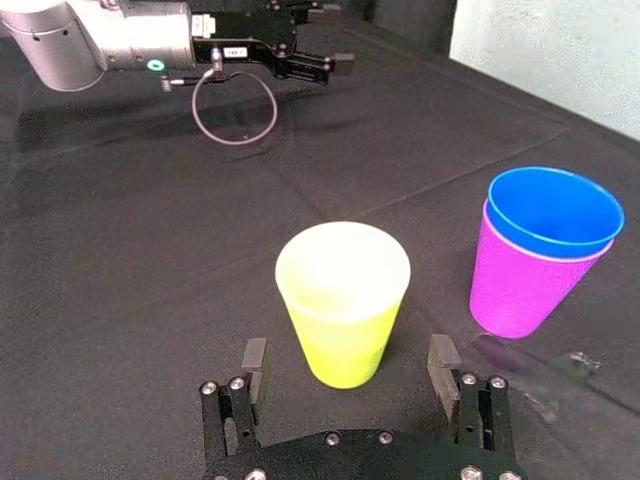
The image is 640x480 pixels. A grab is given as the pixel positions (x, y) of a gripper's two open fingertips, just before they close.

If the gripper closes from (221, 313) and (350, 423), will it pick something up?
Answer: No

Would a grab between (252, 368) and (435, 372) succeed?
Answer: No

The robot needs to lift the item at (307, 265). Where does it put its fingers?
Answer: [[264, 304], [423, 305]]

